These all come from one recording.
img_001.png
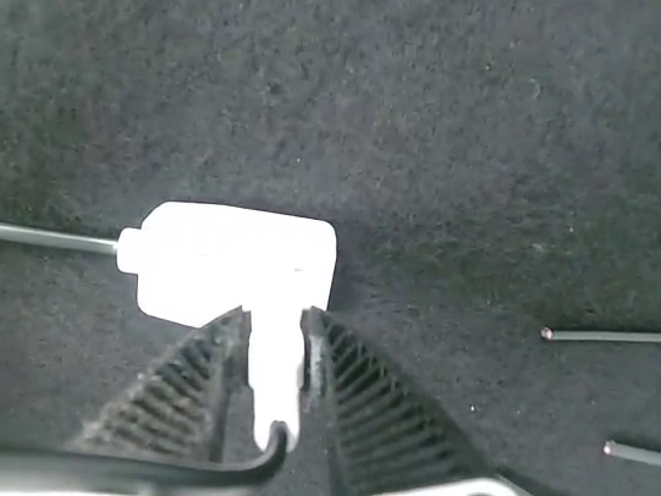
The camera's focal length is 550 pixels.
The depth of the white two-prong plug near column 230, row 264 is 14 centimetres.
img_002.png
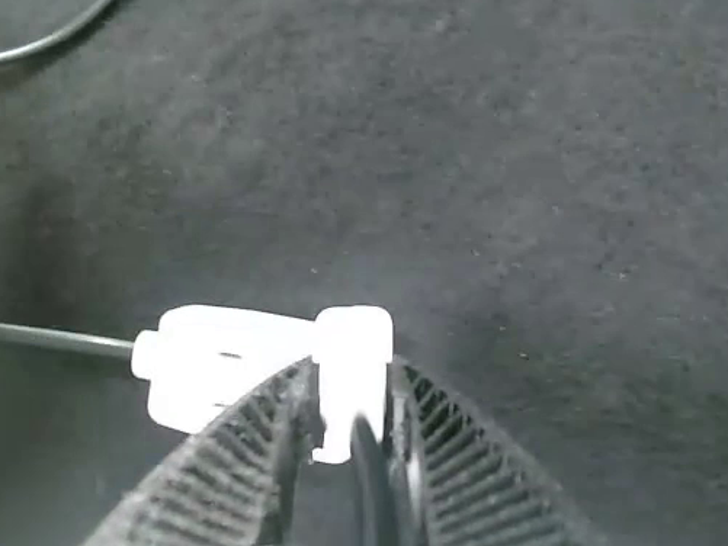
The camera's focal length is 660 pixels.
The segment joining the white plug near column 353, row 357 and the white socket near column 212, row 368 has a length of 3 centimetres.
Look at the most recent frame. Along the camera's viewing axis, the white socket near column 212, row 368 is 15 centimetres out.
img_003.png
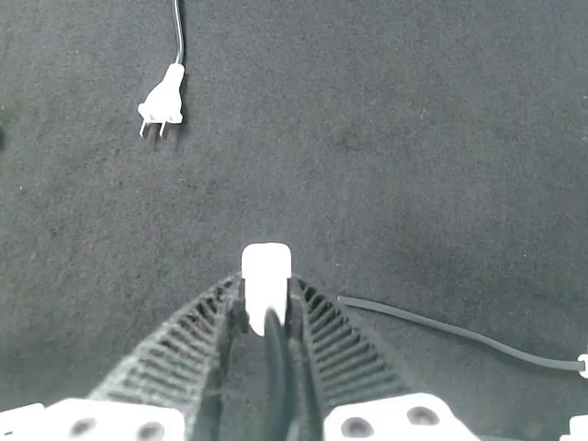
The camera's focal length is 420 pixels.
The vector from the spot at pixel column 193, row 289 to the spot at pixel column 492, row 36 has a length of 23 centimetres.
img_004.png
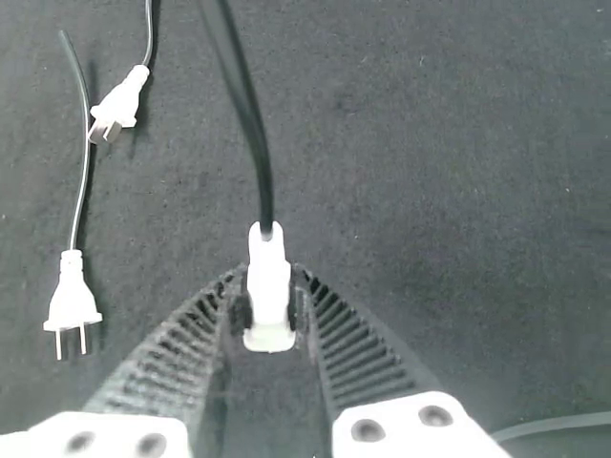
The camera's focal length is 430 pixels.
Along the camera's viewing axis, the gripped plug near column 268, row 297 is 12 centimetres out.
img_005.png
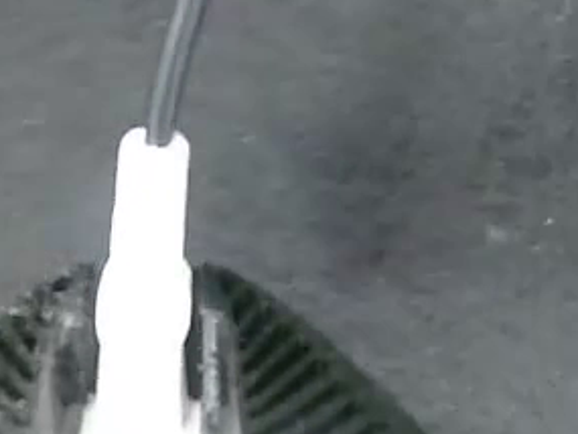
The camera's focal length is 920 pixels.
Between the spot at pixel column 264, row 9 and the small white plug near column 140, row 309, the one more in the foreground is the small white plug near column 140, row 309.
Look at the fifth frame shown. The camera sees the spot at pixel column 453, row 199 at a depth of 16 centimetres.
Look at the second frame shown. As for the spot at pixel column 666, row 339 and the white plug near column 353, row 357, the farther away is the spot at pixel column 666, row 339.
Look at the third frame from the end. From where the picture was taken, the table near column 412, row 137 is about 24 centimetres away.
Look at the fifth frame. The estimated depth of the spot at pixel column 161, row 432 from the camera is 12 centimetres.
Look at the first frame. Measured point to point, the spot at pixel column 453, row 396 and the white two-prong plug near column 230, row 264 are 8 centimetres apart.
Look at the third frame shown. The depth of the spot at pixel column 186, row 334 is 10 centimetres.
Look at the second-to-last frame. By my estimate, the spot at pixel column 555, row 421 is 18 centimetres from the camera.
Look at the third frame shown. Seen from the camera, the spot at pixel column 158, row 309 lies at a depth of 22 centimetres.
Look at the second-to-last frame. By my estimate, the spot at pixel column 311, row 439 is 19 centimetres from the camera.
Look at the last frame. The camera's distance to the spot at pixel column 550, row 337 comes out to 18 centimetres.
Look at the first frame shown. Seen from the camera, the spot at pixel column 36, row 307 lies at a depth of 16 centimetres.
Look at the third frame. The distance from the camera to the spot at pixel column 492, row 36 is 25 centimetres.
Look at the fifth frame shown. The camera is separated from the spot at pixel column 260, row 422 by 10 centimetres.
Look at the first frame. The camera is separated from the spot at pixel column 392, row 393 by 10 centimetres.
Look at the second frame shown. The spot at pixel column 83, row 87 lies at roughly 17 centimetres from the camera.
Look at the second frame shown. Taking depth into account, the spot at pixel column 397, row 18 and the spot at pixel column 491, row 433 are 11 centimetres apart.
